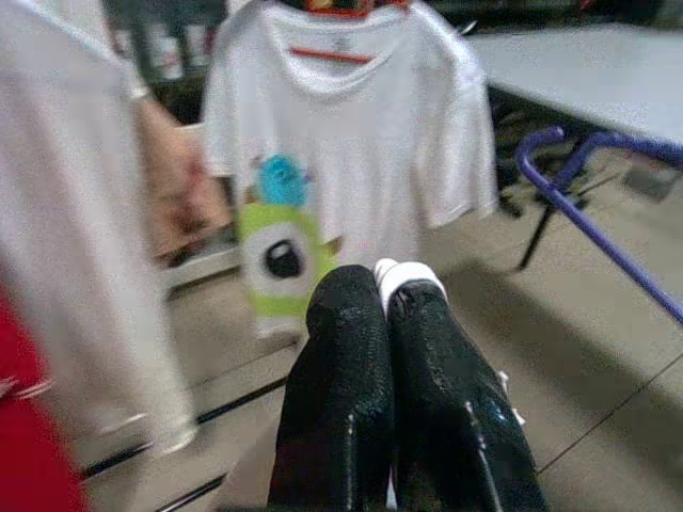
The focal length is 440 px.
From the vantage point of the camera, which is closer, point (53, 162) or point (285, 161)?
point (53, 162)

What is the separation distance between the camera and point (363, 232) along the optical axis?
710mm

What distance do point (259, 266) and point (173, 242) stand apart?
1.118 feet

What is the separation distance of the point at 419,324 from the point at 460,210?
0.579 meters

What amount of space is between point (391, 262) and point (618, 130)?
1.723ft

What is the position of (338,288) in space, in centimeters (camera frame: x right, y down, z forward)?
(-0.1, 0.6, 8.4)

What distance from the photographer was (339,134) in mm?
617

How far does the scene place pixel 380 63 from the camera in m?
0.552

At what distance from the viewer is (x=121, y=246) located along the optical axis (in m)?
0.452

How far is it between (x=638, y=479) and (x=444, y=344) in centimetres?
108.2

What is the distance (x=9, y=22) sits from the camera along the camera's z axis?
33.3 cm

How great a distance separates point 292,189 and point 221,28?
24.0 cm

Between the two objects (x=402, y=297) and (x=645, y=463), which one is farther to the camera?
(x=645, y=463)

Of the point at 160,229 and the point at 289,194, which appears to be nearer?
the point at 160,229

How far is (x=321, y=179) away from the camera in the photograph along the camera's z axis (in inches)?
26.06

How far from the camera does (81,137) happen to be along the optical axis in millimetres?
387

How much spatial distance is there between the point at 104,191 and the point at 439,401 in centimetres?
44.3

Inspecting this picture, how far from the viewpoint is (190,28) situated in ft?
3.089

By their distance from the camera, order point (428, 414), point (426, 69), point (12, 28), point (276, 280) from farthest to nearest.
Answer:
point (276, 280)
point (426, 69)
point (12, 28)
point (428, 414)

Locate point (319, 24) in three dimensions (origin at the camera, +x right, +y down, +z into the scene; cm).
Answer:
(-3.1, -29.2, 53.8)

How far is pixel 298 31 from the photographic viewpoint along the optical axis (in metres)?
0.546

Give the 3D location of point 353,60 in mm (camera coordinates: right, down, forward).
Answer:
(12, -254, 555)

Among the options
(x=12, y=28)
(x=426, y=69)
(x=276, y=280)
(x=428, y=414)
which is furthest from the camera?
(x=276, y=280)
